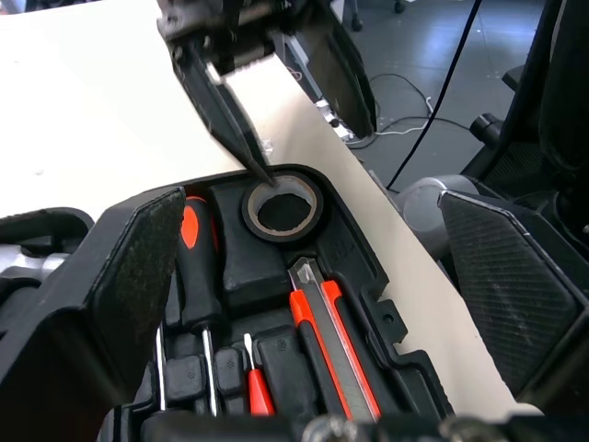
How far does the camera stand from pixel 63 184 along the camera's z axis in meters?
0.311

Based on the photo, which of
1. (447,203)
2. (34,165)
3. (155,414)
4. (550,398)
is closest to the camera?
(550,398)

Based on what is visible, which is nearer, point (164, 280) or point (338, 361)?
point (164, 280)

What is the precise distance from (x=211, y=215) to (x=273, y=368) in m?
0.107

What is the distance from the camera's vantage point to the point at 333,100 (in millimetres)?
201

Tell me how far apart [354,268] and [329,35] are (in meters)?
0.129

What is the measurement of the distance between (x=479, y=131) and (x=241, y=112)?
680 millimetres

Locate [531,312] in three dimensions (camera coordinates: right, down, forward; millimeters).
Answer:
(43, 17, 65)

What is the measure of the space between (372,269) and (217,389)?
10.9 cm

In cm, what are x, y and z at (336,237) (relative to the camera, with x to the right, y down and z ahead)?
(2.8, 1.1, 23.5)

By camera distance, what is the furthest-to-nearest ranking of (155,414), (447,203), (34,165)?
1. (34,165)
2. (155,414)
3. (447,203)

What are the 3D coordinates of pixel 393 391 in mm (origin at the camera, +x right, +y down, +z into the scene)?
(49, 85, 177)

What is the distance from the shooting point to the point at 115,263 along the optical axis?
62 millimetres

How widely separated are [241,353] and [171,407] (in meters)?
0.041

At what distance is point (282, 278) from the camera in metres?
0.212

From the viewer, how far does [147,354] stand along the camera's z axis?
2.92 inches

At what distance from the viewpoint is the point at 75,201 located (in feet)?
0.972

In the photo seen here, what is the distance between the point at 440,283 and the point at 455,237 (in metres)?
0.149

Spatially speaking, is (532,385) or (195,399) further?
(195,399)

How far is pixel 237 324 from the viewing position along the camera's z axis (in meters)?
0.201

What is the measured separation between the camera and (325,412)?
167 millimetres

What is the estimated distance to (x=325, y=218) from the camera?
0.239 meters

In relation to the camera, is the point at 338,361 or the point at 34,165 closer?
the point at 338,361
